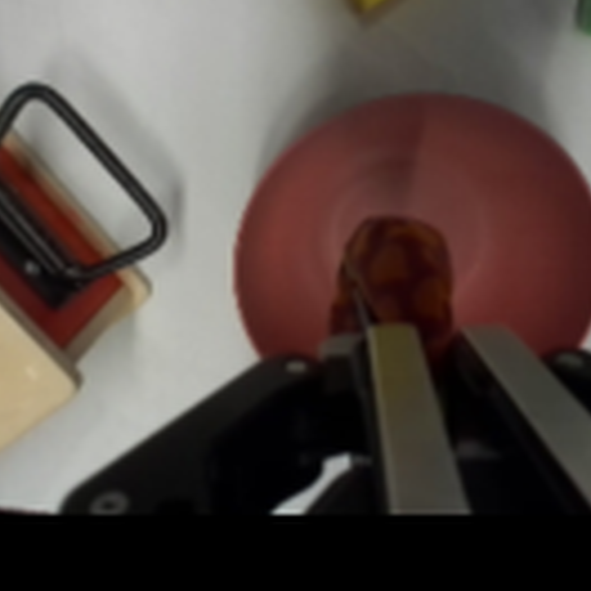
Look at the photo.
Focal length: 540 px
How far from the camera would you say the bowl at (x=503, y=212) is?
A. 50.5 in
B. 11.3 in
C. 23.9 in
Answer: B. 11.3 in
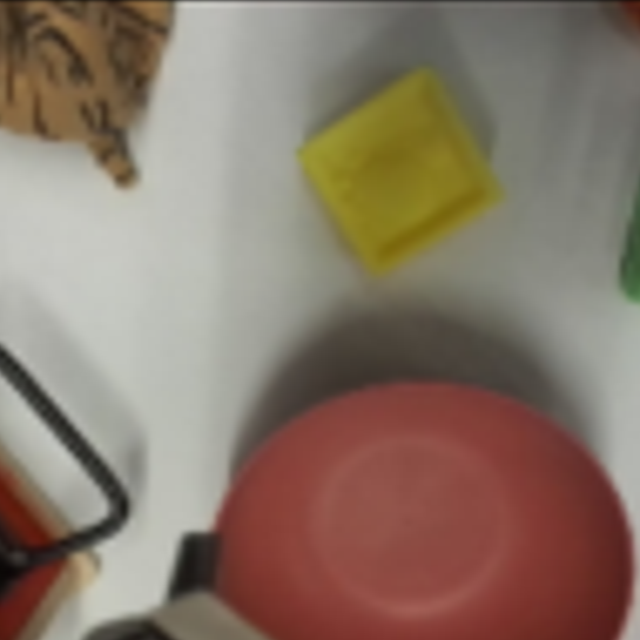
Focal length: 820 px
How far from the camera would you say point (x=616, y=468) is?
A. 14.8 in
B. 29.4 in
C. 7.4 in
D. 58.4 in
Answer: A. 14.8 in
